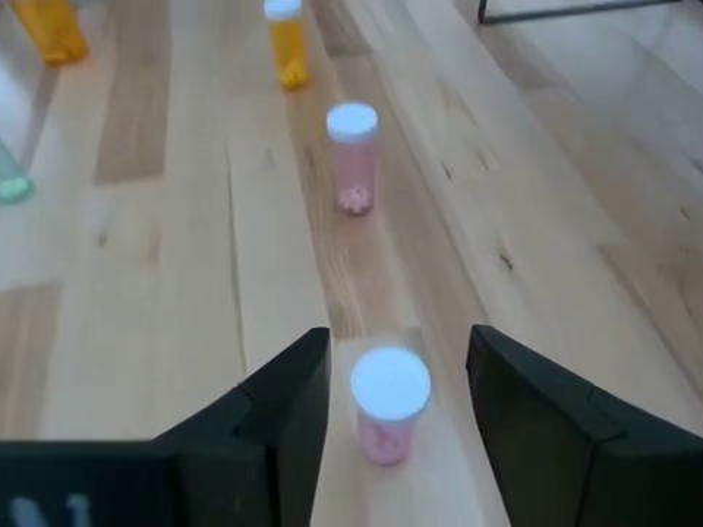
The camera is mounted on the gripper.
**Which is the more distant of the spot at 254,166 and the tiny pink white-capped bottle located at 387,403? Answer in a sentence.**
Seen from the camera, of the spot at 254,166 and the tiny pink white-capped bottle located at 387,403 the further one is the spot at 254,166.

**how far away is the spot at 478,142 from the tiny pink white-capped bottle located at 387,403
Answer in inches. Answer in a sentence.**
Taking depth into account, the tiny pink white-capped bottle located at 387,403 and the spot at 478,142 are 8.8 in apart.

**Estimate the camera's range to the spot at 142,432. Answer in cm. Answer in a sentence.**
Along the camera's viewing axis, the spot at 142,432 is 20.8 cm out.

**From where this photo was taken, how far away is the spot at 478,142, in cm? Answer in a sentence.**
The z-distance from the camera to the spot at 478,142 is 32.4 cm.

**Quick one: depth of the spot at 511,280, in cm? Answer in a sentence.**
The spot at 511,280 lies at roughly 25.2 cm from the camera.

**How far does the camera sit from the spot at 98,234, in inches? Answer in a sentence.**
The spot at 98,234 sits 11.1 in from the camera.

